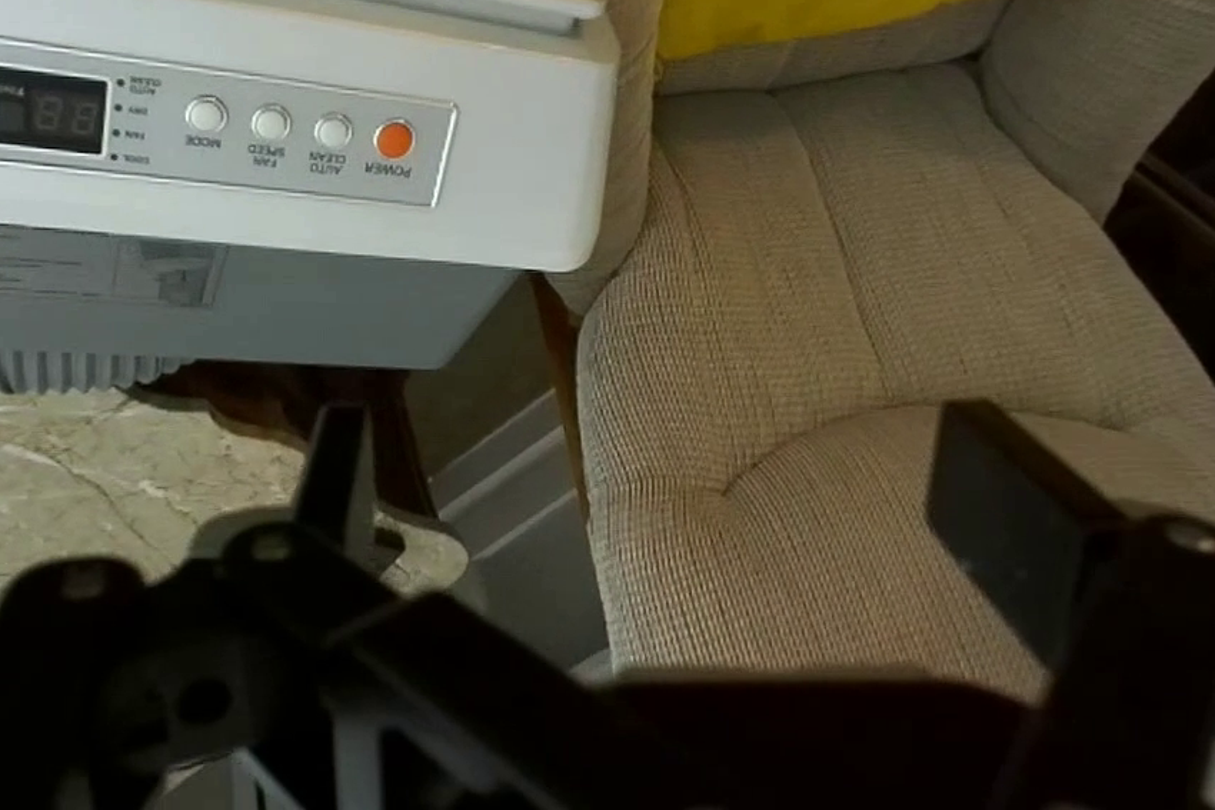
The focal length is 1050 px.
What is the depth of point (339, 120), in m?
0.43
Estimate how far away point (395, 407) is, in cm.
125.5
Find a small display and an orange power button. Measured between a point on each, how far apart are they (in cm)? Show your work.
Small display: at (49, 112), depth ≈ 39.5 cm
Orange power button: at (395, 139), depth ≈ 44.2 cm
Gap across the image ≈ 12.7 cm
Depth gap = 44.2 − 39.5 = 4.7 cm
Total distance = √(gap across the image² + depth gap²) = √(12.7² + 4.7²) = 13.5 cm
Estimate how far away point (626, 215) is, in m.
0.84
